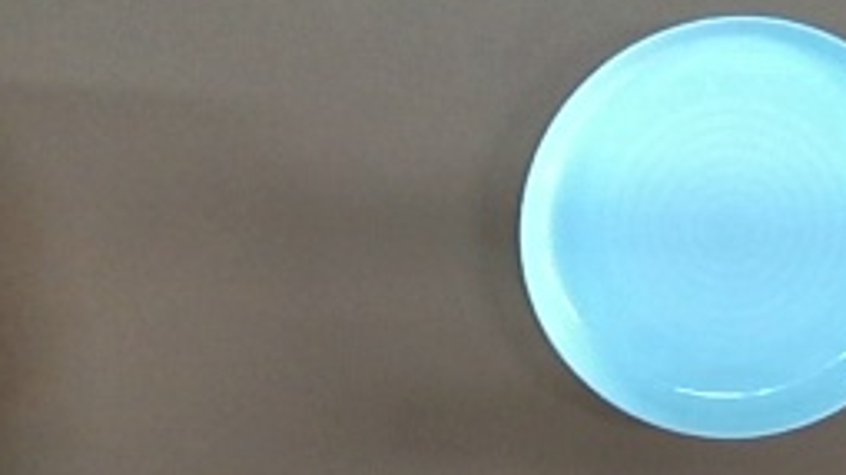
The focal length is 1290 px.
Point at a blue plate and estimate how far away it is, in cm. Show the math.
Location: (738, 220)
Opposite edges: (736, 18), (736, 436)
Apparent span = 436 - 18 = 418 px
Real span ≈ 18.4 cm
Depth = focal length × real span / apparent span = 1290 × 18.4 / 418 = 56.8 cm
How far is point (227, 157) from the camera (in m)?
0.570
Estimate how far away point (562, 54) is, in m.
0.555
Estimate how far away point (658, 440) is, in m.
0.595
